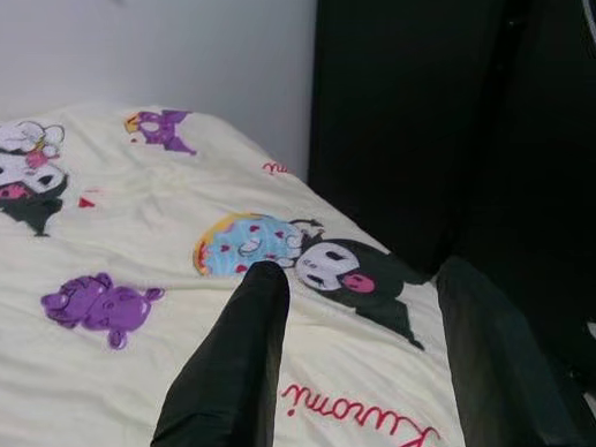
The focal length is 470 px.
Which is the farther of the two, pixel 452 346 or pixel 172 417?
pixel 452 346

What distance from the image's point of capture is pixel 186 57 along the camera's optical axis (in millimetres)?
948

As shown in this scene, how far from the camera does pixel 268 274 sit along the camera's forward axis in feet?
0.316

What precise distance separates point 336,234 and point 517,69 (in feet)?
1.672

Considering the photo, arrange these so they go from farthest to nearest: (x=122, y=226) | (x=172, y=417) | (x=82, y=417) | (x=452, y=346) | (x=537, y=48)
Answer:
1. (x=537, y=48)
2. (x=122, y=226)
3. (x=82, y=417)
4. (x=452, y=346)
5. (x=172, y=417)

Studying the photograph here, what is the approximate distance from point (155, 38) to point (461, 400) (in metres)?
0.947

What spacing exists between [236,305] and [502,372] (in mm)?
44

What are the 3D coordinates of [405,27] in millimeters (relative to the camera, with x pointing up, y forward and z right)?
(397, 936, 216)

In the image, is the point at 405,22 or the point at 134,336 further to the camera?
the point at 405,22

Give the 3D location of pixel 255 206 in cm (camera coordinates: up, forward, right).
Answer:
(2.3, 66.9, -6.0)

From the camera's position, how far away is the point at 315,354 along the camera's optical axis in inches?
18.31

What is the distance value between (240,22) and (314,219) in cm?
53.9

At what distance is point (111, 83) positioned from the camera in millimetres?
888

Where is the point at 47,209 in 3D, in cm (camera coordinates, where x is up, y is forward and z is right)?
(1.8, 62.2, -32.2)

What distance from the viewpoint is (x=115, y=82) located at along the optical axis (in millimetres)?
893

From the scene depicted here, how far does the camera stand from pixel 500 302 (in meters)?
0.084

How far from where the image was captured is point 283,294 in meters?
0.098

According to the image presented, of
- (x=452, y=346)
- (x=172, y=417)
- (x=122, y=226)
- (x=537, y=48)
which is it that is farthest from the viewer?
(x=537, y=48)

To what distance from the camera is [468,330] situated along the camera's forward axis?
0.085 meters

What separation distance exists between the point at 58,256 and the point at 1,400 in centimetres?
18.8

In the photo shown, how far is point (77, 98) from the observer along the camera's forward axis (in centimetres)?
86.6

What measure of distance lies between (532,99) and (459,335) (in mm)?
891

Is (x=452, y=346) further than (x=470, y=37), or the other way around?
(x=470, y=37)
